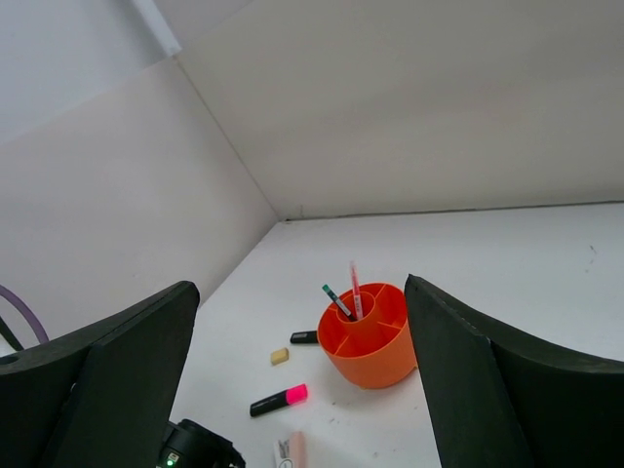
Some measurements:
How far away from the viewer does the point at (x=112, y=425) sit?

about 8.7 centimetres

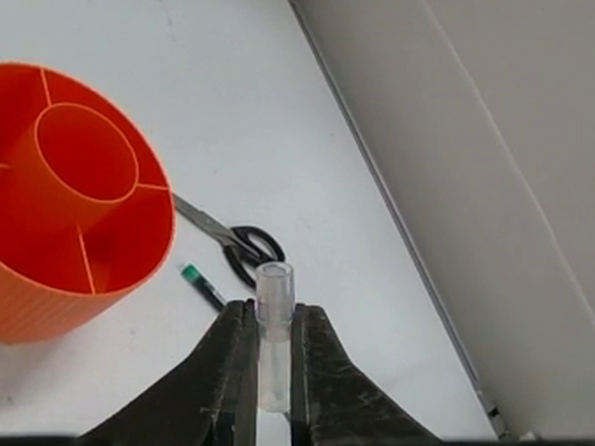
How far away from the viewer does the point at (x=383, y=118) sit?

about 93.8 centimetres

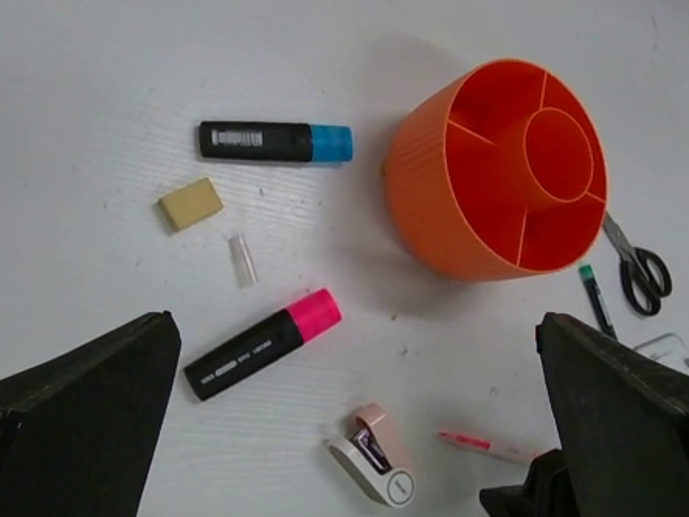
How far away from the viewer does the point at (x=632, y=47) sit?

about 62.2 centimetres

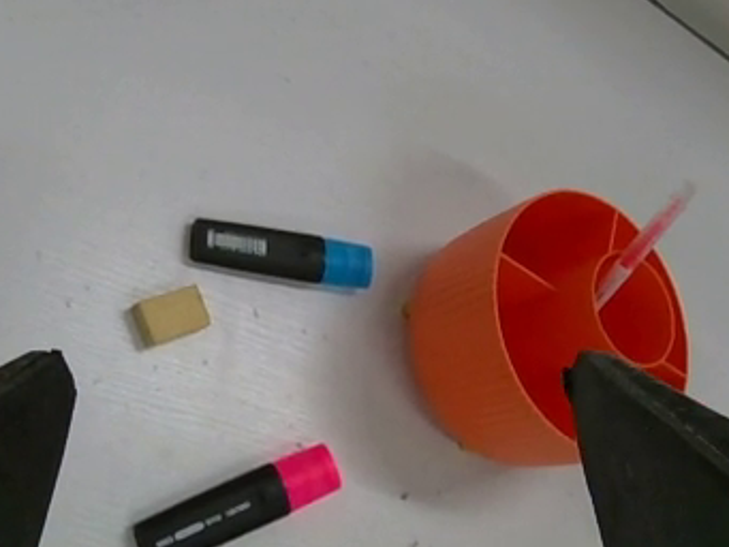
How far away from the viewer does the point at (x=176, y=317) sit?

about 40.4 centimetres

